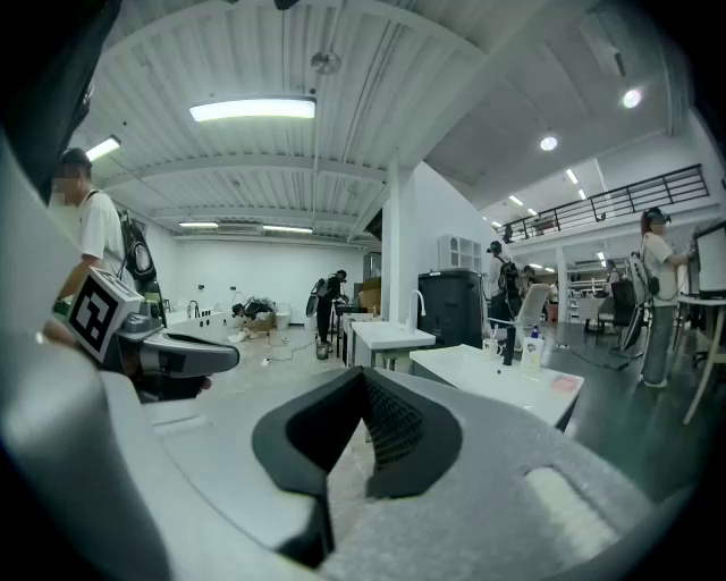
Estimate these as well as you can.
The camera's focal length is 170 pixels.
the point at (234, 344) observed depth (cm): 285.1
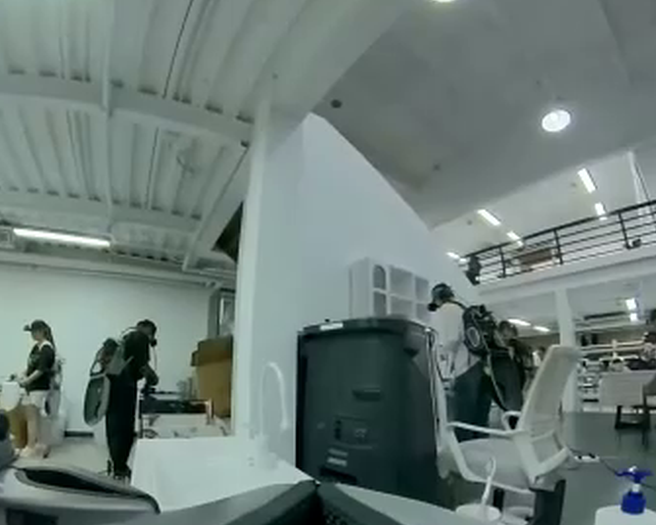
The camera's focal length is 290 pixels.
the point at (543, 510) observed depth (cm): 24.7
